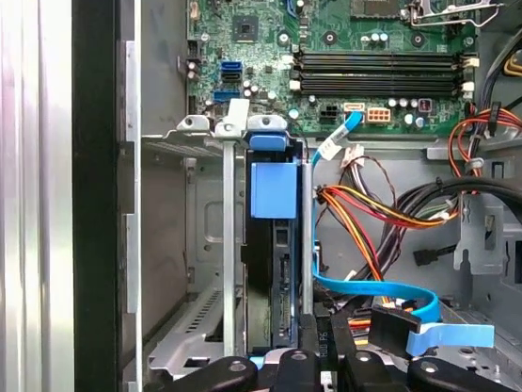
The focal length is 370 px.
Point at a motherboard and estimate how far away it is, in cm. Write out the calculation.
Location: (309, 37)
Endpoints: (188, 46), (475, 46)
Size in the image = 475 - 188 = 287 px
Actual size: about 24.1 cm
Distance = focal length * actual size / size in the image = 370 * 24.1 / 287 = 31.1 cm
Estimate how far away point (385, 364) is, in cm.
10.7
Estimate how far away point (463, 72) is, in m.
0.30
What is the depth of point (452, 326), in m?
0.13
